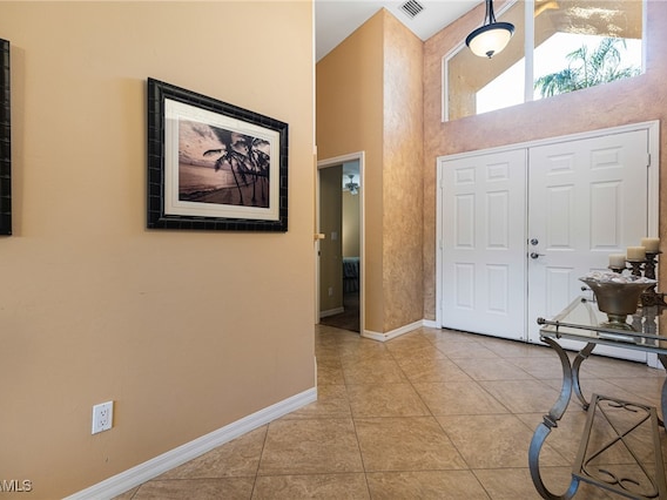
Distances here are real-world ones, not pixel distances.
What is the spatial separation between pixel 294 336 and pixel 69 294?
1220 millimetres

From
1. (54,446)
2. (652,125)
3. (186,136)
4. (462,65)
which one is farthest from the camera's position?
(462,65)

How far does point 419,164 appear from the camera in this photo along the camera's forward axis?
4.16m

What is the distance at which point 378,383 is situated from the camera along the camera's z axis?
8.37 ft

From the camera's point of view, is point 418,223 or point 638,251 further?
point 418,223

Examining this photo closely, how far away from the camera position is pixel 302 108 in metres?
2.17

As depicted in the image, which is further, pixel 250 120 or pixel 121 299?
pixel 250 120

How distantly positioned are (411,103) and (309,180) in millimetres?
2444

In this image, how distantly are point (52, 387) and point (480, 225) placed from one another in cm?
381

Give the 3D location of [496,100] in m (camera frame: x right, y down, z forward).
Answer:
(1.80, -1.66, 3.72)

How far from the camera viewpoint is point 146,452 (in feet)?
4.89

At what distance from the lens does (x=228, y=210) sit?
1.77m

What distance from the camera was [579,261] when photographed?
3.18 meters

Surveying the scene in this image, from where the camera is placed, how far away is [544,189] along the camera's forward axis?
337cm

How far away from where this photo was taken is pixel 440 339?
3654 mm

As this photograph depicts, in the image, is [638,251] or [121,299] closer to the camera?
[121,299]

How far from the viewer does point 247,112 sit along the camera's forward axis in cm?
183

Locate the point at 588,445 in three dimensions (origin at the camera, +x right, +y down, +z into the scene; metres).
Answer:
(1.35, 1.03, 1.79)

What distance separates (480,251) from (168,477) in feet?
11.4

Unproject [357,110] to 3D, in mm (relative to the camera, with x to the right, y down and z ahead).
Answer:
(271, -1591, 3808)

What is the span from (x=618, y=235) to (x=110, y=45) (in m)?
3.88

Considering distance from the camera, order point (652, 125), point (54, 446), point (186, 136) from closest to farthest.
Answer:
point (54, 446)
point (186, 136)
point (652, 125)

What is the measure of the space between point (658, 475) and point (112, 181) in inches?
100
